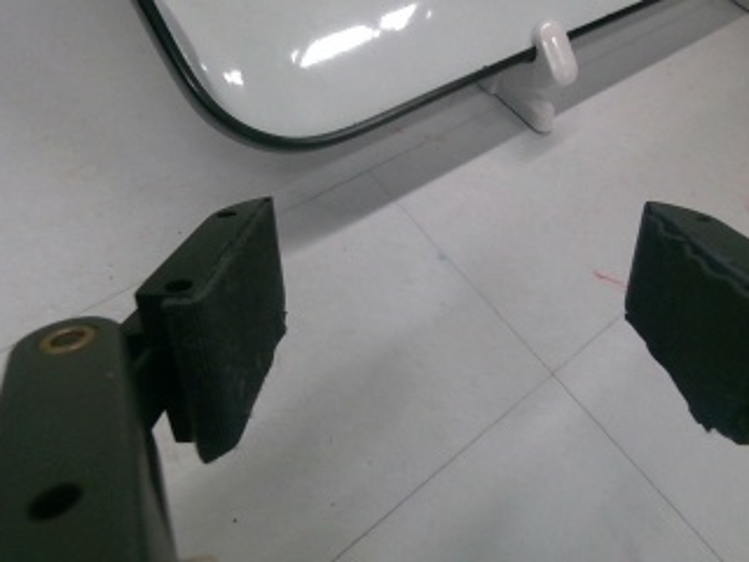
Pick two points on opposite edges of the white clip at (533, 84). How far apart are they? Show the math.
Actual size: about 3.3 cm
Endpoints: (512, 112), (568, 42)
Size in pixels = sqrt((568 - 512)^2 + (112 - 42)^2) = 90 px
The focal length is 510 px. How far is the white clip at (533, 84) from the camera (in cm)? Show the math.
Depth = focal length * actual size / size in pixels = 510 * 3.3 / 90 = 18.7 cm
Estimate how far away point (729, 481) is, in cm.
13.9
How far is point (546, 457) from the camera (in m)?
0.14
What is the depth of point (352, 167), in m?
0.18
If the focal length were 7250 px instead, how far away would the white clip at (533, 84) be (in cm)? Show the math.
Depth = focal length * actual size / size in pixels = 7250 * 3.3 / 90 = 265.8 cm
